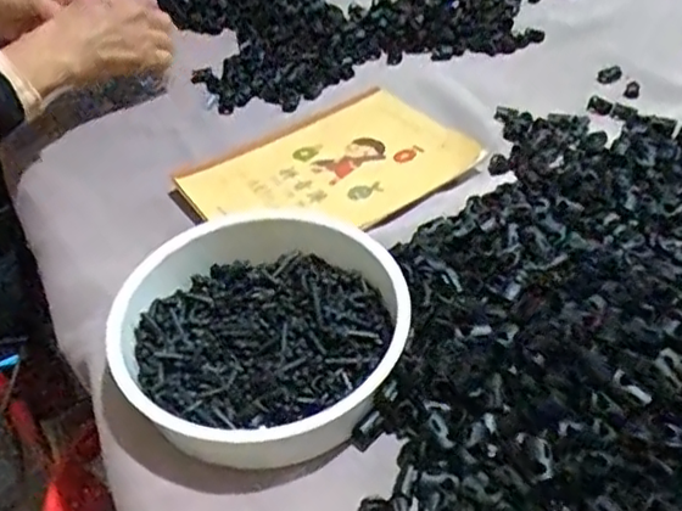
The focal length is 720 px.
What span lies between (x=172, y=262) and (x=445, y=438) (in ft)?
0.629

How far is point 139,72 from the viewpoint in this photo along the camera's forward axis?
677 millimetres

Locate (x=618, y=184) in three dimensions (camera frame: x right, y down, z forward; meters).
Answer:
(0.188, -0.048, 0.486)

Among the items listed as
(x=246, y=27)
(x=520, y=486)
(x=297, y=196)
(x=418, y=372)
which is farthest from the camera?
(x=246, y=27)

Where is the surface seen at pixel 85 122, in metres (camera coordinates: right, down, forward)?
(-0.234, -0.122, 0.659)

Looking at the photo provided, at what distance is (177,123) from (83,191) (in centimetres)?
9.6

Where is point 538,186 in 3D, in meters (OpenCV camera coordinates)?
(0.133, -0.046, 0.483)

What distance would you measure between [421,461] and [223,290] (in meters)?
0.159

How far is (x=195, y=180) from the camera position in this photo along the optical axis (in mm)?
564

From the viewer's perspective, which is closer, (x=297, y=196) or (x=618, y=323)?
(x=618, y=323)

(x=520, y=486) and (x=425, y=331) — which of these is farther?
(x=425, y=331)

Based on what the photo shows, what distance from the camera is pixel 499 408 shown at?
36.2 centimetres

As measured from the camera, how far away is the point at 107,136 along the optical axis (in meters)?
0.613

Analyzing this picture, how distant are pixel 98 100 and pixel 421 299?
1.335ft

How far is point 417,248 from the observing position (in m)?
0.457

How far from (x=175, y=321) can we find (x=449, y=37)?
42.7 centimetres

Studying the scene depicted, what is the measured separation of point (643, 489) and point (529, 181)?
234 mm

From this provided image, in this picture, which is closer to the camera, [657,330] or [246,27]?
[657,330]

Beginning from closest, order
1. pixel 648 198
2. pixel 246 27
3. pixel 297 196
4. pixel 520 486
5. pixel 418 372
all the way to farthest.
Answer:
1. pixel 520 486
2. pixel 418 372
3. pixel 648 198
4. pixel 297 196
5. pixel 246 27

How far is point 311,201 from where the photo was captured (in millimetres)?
541

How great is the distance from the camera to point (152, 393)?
1.264 feet

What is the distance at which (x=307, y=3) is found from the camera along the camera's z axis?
2.395 feet

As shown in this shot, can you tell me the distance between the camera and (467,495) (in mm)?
337
